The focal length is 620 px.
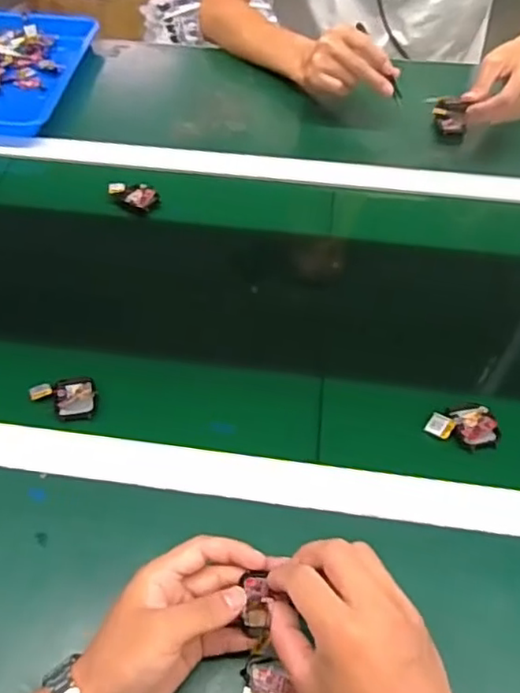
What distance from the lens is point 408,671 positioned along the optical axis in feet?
1.043

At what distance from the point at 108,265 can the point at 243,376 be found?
2.544 ft

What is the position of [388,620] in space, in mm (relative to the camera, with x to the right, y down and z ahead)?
(68, 146, 324)

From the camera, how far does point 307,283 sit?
4.301ft

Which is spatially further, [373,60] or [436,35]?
[436,35]

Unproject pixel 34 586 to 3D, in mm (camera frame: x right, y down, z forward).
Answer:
(-170, 181, 444)

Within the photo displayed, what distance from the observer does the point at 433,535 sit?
48.2 cm

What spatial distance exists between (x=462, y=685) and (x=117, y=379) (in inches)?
14.61

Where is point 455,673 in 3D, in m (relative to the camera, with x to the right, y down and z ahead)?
(0.135, 0.227, 0.423)

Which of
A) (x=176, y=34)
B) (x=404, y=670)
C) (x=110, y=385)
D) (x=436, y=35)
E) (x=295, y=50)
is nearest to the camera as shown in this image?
(x=404, y=670)

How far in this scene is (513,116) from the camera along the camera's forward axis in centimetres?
77.6

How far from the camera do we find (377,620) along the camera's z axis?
0.322 meters

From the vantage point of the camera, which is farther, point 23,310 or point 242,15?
point 23,310

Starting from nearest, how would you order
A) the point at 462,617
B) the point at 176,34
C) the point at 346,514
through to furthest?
the point at 462,617
the point at 346,514
the point at 176,34

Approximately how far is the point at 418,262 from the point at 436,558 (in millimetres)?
929

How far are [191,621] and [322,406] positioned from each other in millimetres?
248

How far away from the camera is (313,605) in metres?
0.330

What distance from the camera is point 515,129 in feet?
3.188

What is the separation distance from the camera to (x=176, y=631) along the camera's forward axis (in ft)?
1.179

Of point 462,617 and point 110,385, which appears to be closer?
point 462,617

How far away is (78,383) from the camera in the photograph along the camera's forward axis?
0.558 m

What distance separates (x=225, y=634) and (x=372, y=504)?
0.169 m

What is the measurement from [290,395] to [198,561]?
21.4 centimetres
